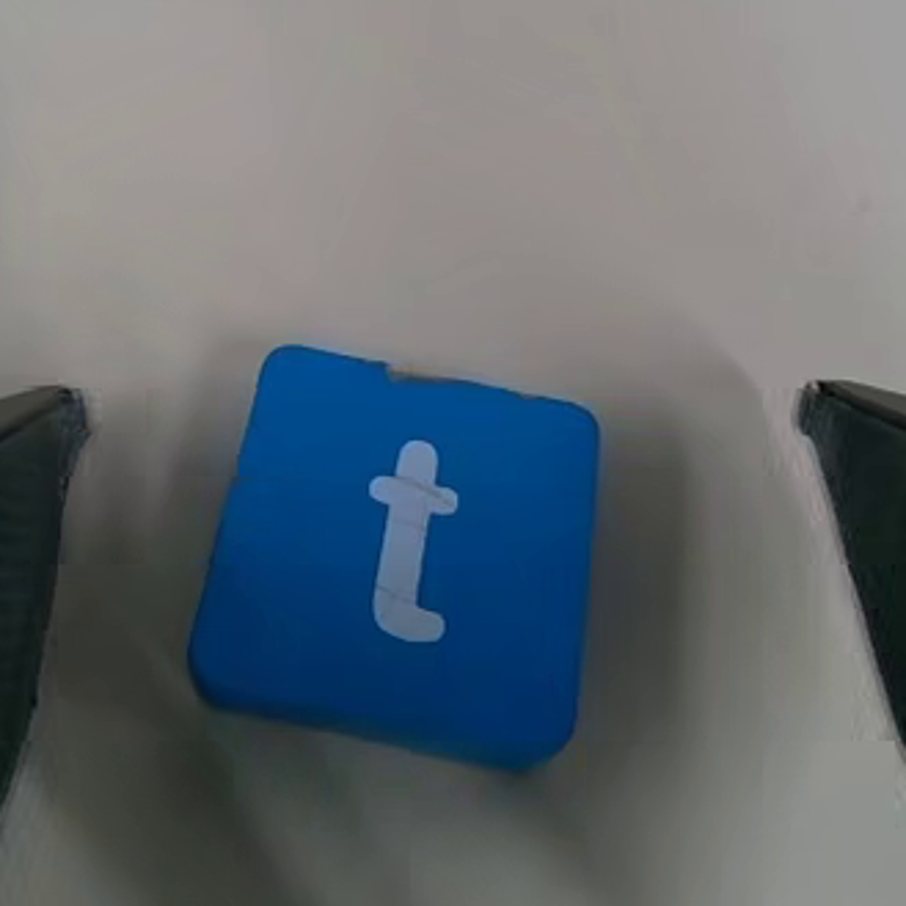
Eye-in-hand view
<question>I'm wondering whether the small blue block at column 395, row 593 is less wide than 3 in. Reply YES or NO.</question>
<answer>YES</answer>
